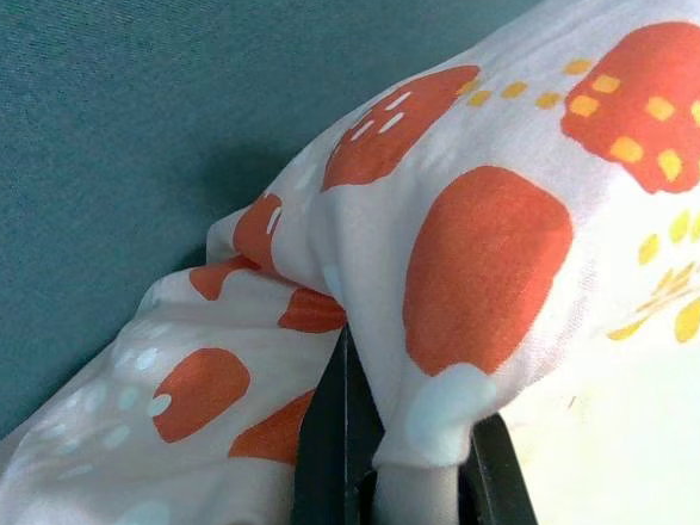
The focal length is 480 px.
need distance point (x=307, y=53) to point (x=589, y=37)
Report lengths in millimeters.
246 millimeters or so.
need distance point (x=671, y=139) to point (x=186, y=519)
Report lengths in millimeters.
94 millimeters or so.
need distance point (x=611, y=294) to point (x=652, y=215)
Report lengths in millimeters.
12 millimeters or so.
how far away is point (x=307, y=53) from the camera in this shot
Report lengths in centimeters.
Looks like 29.8 centimeters.
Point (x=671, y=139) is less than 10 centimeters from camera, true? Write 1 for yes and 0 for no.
1
